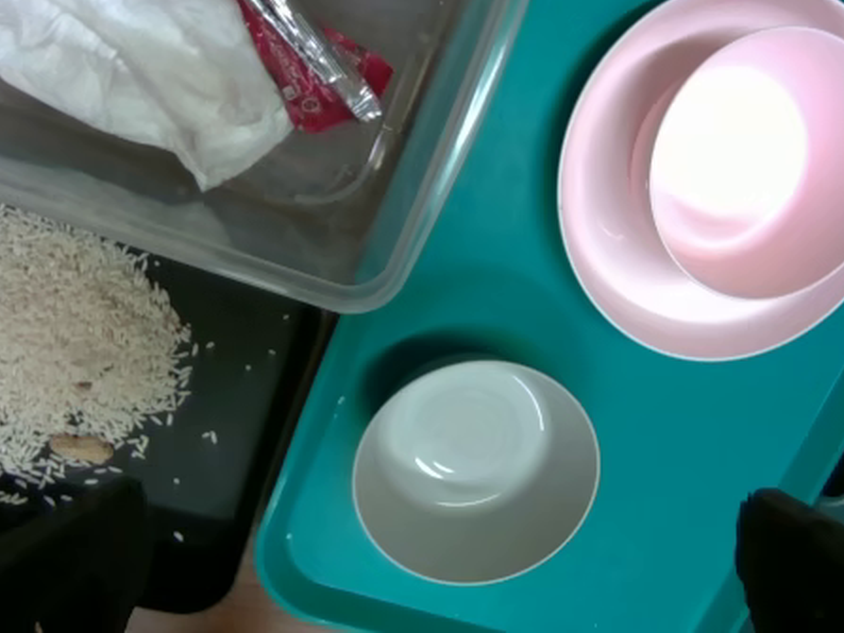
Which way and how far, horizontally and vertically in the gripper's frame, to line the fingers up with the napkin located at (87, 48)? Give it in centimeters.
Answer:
Left: 13.9 cm / up: 5.4 cm
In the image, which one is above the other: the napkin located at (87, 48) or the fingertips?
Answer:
The napkin located at (87, 48)
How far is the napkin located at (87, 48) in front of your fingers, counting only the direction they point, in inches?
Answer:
Approx. 7.1 in
